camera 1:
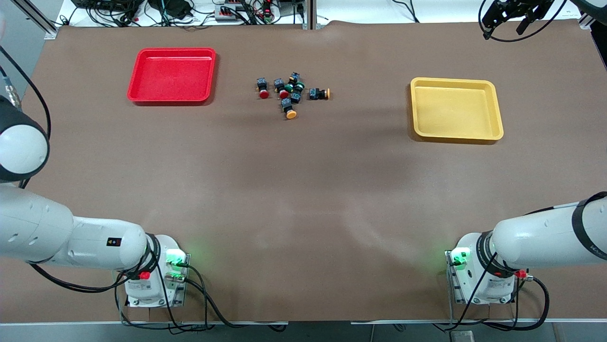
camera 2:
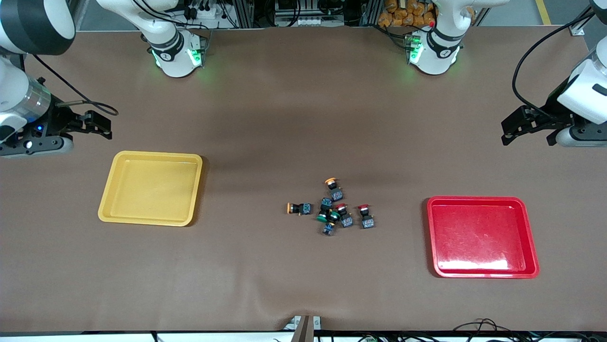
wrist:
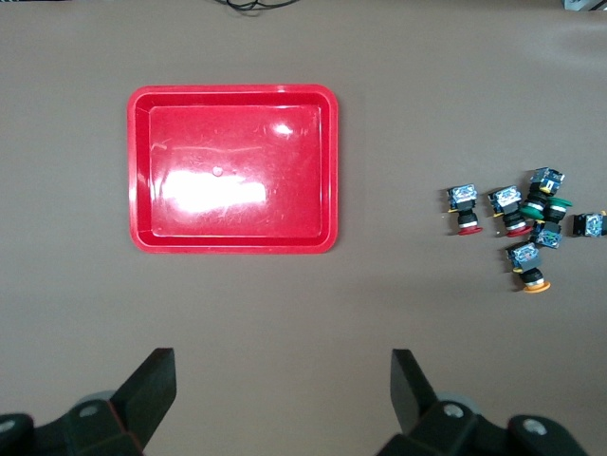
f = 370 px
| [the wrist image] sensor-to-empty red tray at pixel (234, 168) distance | 60.6cm |
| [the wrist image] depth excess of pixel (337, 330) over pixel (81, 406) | 51.5cm |
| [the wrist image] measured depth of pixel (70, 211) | 61.6cm |
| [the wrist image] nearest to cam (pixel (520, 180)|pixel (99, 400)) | pixel (99, 400) |
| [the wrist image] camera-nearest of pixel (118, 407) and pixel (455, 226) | pixel (118, 407) |
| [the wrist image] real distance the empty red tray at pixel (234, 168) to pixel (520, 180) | 47.3cm |
